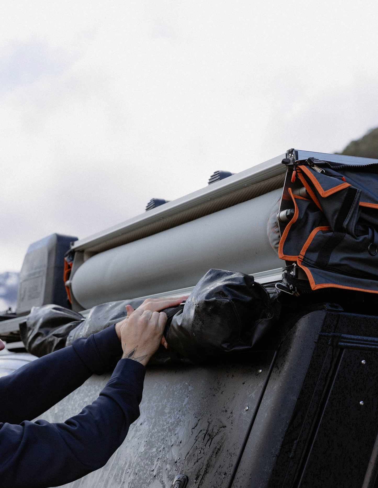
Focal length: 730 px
Q: Can you tell how far the black waterproof cover at x=187, y=324 is from the camera in m? No need to be exact.
A: Approximately 1.8 m.
Q: Let me know the depth of the grey canvas roll at x=181, y=256. Measure in m. No need to be exact.
A: The camera is 2.5 m from the grey canvas roll at x=181, y=256.
Q: How far does the camera sit from the spot at x=149, y=329 in m? No need to be exact.
A: The depth is 1.9 m.
Q: What's the camera's distance to the spot at x=202, y=248 in m? No need to be exact.
A: It's roughly 2.4 m from the lens.
Q: Tell me which of the spot at x=81, y=395 and the spot at x=331, y=235 is more distant from the lens.
A: The spot at x=81, y=395.
